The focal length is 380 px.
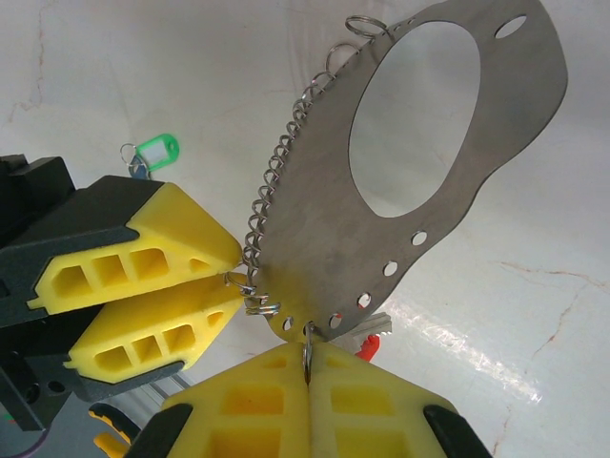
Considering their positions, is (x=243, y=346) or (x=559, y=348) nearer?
(x=559, y=348)

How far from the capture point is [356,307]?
0.13 m

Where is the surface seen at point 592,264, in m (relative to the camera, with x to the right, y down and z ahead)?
(0.135, 0.017, 0.173)

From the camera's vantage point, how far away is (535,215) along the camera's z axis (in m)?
0.18

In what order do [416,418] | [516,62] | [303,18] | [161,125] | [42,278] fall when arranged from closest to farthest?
[416,418] < [42,278] < [516,62] < [303,18] < [161,125]

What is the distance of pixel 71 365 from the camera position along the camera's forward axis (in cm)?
13.0

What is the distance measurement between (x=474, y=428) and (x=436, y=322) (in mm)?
65

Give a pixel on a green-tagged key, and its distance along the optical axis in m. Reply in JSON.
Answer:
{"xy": [152, 153], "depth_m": 0.297}

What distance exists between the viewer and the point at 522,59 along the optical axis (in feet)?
0.56

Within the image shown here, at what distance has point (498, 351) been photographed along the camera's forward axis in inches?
7.88

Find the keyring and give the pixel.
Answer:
[410,191]

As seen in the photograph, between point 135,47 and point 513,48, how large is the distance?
261 mm

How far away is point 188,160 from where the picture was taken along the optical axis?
0.28m

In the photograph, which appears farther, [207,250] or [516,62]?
[516,62]

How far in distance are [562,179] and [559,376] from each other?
99 millimetres

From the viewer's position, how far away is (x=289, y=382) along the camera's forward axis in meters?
0.07

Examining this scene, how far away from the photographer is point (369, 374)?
7.4 centimetres

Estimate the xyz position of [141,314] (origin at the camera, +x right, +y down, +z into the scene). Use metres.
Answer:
(-0.060, 0.032, 0.138)

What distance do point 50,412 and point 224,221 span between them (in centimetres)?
15.9
